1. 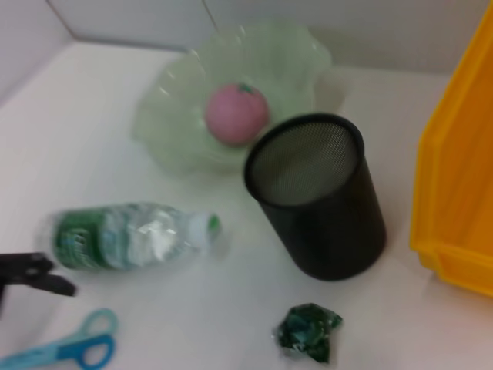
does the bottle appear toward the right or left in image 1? Left.
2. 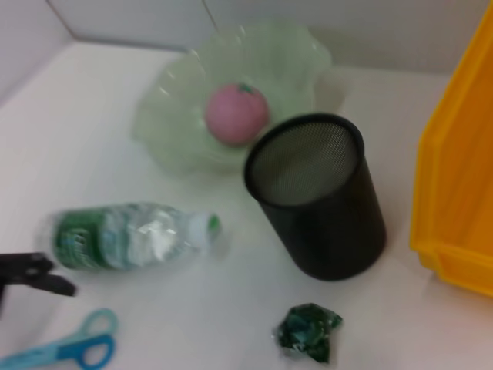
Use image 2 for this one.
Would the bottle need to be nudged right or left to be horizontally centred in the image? Right.
